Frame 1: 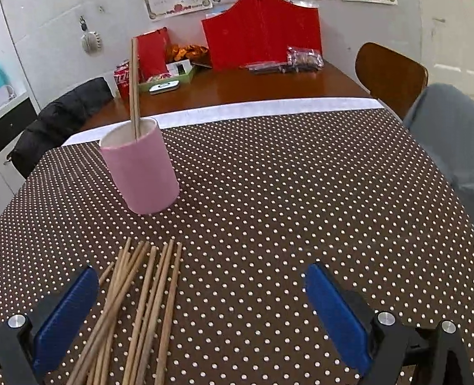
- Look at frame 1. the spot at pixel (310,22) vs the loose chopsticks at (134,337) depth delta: 51.7 cm
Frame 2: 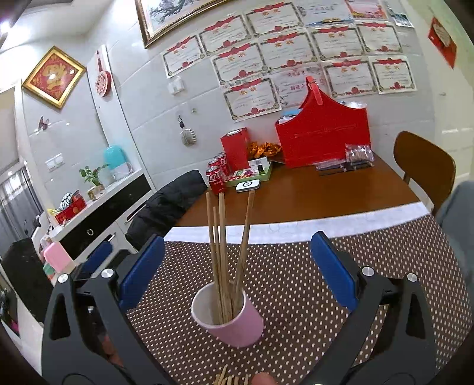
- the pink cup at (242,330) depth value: 18.7 cm
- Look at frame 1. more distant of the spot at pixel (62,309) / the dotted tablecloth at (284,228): the dotted tablecloth at (284,228)
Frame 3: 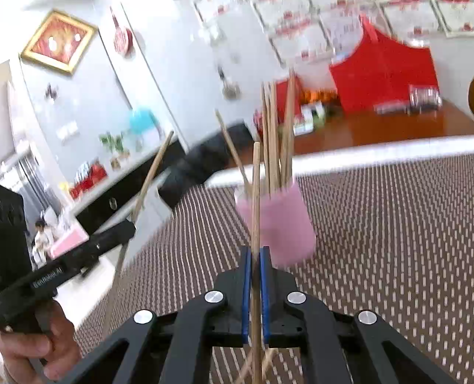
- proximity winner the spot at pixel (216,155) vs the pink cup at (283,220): the pink cup at (283,220)
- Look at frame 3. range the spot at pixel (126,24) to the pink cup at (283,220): 168.4 cm
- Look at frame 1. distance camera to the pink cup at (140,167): 29.1 cm
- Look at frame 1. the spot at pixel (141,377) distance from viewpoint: 17.1 cm
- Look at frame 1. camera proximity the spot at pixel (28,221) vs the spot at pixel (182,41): the spot at pixel (28,221)
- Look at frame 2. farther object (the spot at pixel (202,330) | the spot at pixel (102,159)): the spot at pixel (102,159)
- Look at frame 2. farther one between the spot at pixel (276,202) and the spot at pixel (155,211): the spot at pixel (155,211)
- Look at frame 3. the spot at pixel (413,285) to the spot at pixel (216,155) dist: 78.4 cm
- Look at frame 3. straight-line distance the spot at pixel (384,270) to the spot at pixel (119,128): 169.1 cm
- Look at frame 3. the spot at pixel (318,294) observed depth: 27.8 cm
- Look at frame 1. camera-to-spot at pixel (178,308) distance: 22.9 cm
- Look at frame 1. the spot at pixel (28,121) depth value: 104.9 cm
